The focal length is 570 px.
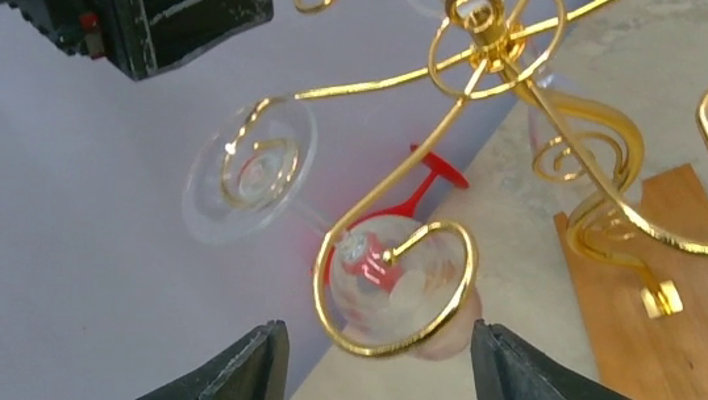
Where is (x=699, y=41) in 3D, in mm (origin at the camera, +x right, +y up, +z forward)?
(321, 147, 513)

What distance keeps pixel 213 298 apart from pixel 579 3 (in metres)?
0.507

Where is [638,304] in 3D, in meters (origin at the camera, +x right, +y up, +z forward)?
(0.215, -0.079, 0.415)

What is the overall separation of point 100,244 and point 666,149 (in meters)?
0.479

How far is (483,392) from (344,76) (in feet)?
1.395

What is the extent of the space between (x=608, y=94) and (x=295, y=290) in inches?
14.38

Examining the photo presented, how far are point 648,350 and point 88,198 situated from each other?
0.430 meters

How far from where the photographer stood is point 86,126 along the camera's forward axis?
42.4cm

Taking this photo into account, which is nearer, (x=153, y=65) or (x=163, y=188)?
(x=153, y=65)

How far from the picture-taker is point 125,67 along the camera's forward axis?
248 millimetres

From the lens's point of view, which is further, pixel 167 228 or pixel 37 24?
pixel 167 228

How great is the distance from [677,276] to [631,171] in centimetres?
17.9

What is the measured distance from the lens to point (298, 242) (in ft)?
1.848

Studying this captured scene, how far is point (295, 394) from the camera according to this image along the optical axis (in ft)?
1.958

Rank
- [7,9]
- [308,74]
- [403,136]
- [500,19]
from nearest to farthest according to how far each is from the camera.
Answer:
1. [500,19]
2. [7,9]
3. [308,74]
4. [403,136]

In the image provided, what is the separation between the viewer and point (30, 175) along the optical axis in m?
0.416

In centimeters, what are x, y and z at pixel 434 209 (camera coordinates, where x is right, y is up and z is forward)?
(8.7, -1.1, 60.7)

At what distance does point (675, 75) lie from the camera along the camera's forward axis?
1.679ft

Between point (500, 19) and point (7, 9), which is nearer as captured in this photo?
point (500, 19)

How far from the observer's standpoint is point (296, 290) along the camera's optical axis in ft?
1.911

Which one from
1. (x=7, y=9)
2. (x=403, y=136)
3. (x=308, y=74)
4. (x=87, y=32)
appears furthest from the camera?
(x=403, y=136)

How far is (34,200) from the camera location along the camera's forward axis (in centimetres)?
42.4

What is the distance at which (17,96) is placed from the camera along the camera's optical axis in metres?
0.395
